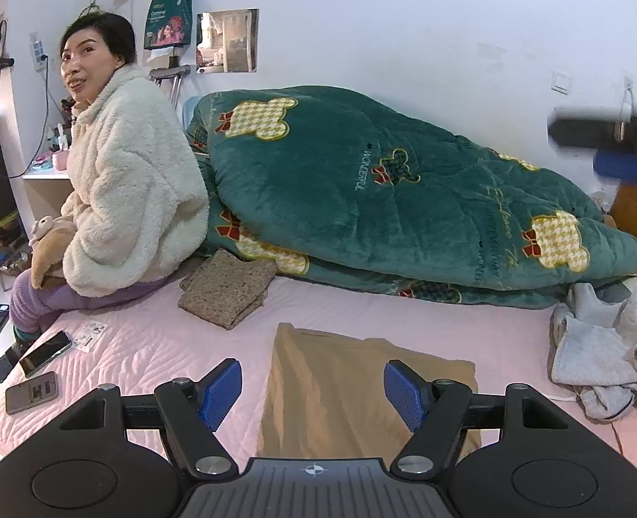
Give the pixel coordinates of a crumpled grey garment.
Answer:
(617, 351)

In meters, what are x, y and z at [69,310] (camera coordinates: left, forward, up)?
(0.694, 0.768, -0.131)

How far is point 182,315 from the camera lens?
0.803 metres

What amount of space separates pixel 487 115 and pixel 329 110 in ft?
2.309

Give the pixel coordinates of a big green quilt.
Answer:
(412, 196)

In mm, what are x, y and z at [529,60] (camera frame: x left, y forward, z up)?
(-845, 1024, 823)

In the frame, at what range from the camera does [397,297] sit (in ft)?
3.035

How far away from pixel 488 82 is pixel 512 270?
2.655 ft

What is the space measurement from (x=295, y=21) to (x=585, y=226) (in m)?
1.307

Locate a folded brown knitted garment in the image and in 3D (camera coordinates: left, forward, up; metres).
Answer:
(227,290), at (0.224, 0.823, -0.075)

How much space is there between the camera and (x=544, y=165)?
1.226 m

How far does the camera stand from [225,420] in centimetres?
57.9

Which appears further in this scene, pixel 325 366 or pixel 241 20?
pixel 241 20

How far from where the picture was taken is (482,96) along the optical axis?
1161 millimetres

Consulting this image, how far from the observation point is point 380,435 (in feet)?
1.859

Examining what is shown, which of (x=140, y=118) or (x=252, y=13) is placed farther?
(x=252, y=13)

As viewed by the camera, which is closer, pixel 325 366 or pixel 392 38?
pixel 325 366

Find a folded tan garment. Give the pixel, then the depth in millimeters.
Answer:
(352,393), 649 millimeters

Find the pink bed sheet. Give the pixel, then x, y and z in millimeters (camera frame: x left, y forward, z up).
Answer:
(147, 347), at (395, 704, -198)

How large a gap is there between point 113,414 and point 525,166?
139.7 cm

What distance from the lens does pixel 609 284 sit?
34.16 inches

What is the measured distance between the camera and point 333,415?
0.599 m

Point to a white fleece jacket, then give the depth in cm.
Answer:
(128, 187), 64.7 cm
